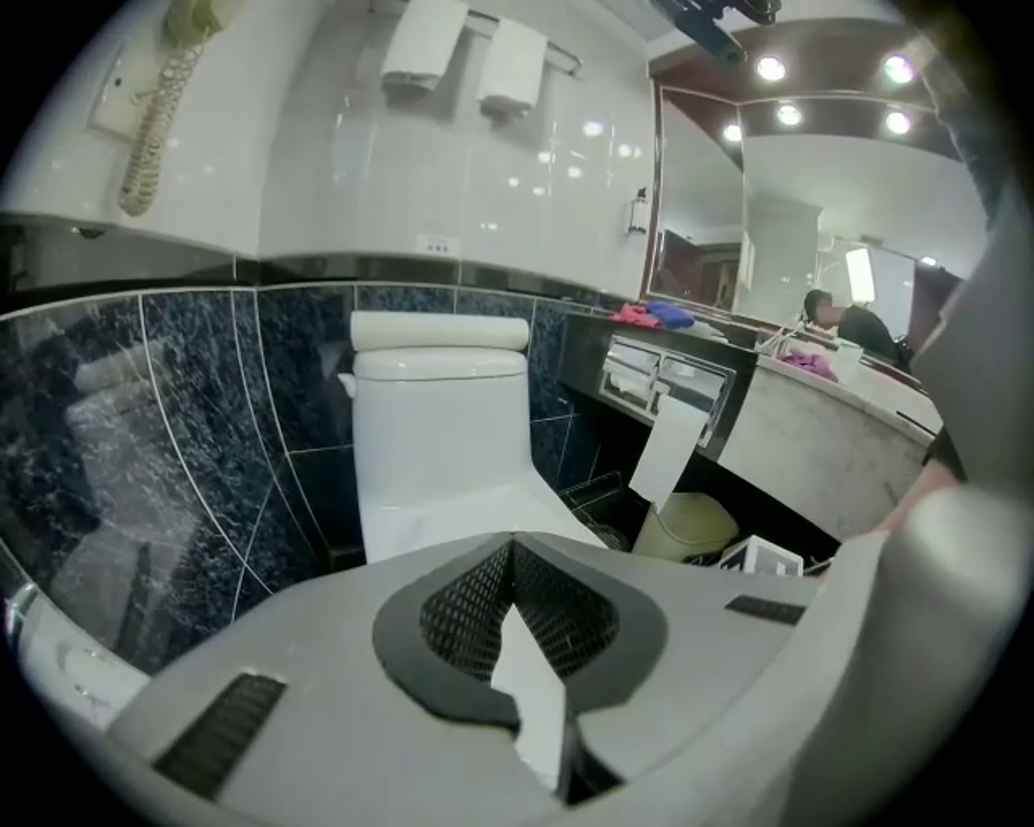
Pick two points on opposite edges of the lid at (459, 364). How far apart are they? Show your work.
Real size ≈ 33.8 cm
Opposite edges: (354, 364), (525, 364)
Apparent size = 525 − 354 = 171 px
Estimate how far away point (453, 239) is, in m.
0.495
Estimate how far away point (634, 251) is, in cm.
74.0
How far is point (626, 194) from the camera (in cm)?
62.7
